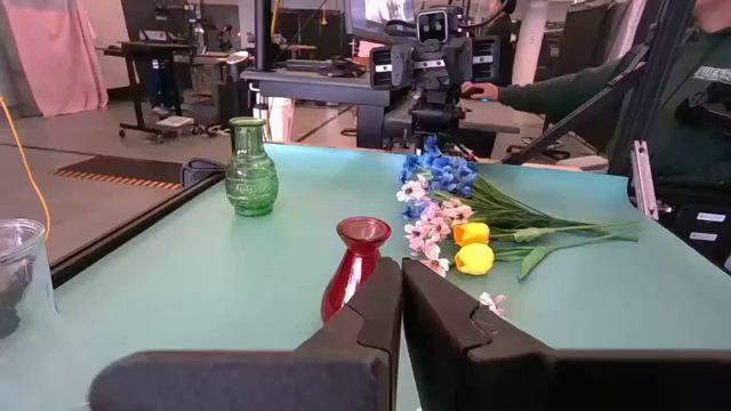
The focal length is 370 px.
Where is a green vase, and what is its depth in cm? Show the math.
Position in the image: (252, 182)
Opposite edges: (251, 118), (251, 215)
Apparent span = 215 − 118 = 97 px
Real span ≈ 13.5 cm
Distance = focal length × real span ÷ apparent span = 370 × 13.5 ÷ 97 = 51.5 cm
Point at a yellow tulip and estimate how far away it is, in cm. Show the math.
Position in the image: (475, 256)
Opposite edges: (455, 259), (493, 259)
Apparent span = 493 − 455 = 38 px
Real span ≈ 4.3 cm
Distance = focal length × real span ÷ apparent span = 370 × 4.3 ÷ 38 = 41.9 cm
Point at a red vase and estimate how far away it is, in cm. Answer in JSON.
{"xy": [363, 232], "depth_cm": 30.0}
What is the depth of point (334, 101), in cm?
104.2
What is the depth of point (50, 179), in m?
2.68
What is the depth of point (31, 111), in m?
4.20
